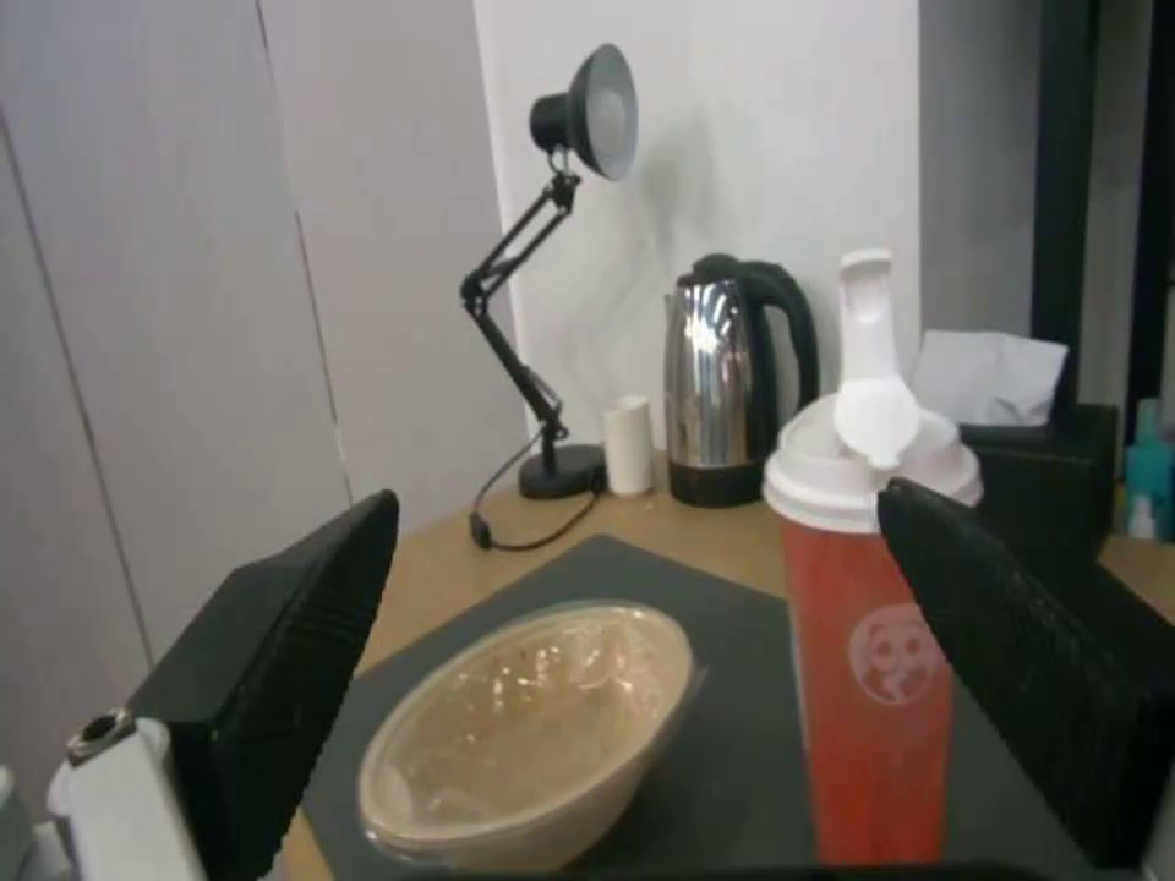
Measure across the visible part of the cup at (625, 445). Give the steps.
Actual span ≈ 6.8 cm
Opposite edges: (603, 447), (651, 444)
Apparent span = √((651 - 603)² + (447 - 444)²) = 48 px
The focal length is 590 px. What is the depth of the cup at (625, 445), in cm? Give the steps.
Distance from the camera = focal length · actual span / apparent span = 590 · 6.8 / 48 = 83.6 cm
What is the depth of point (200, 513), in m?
1.15
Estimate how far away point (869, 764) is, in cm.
26.8
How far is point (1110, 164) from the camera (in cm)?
92.5
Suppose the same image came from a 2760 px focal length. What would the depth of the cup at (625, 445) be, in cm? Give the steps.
Distance from the camera = focal length · actual span / apparent span = 2760 · 6.8 / 48 = 391.0 cm
